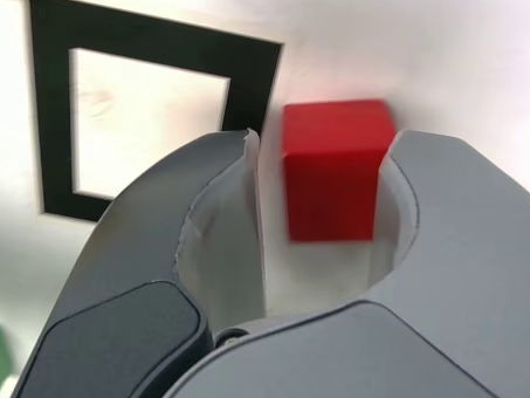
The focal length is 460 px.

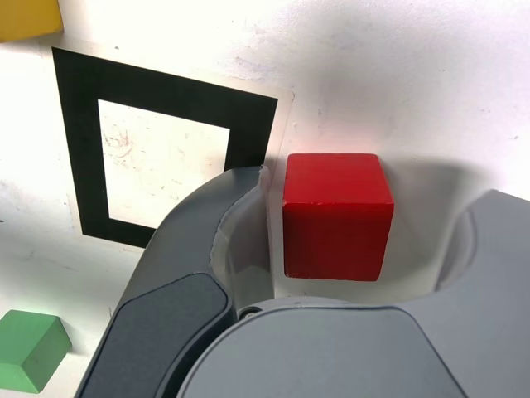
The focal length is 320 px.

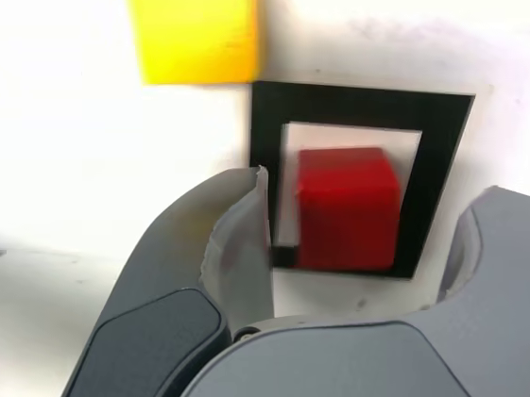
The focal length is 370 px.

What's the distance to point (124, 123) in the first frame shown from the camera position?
approx. 7.5 inches
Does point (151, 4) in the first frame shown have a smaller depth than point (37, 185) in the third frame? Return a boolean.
true
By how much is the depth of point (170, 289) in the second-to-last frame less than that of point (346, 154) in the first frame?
2.5 inches
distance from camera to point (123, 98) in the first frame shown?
approx. 7.2 inches
